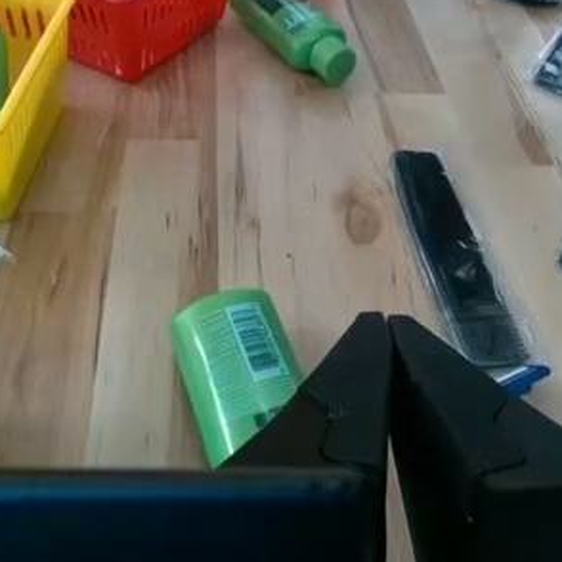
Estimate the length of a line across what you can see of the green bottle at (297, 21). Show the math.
Real size ≈ 3.4 cm
Edge pixels: (275, 50), (311, 5)
Size in the image = √((311 − 275)² + (50 − 5)²) = 58 px
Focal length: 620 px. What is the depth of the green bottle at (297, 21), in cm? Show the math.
Depth = focal length × real size / size in the image = 620 × 3.4 / 58 = 36.3 cm
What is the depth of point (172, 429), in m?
0.208
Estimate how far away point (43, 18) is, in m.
0.291
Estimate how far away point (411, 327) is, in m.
0.099
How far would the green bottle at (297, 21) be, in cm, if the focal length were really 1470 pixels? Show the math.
Depth = focal length × real size / size in the image = 1470 × 3.4 / 58 = 86.2 cm
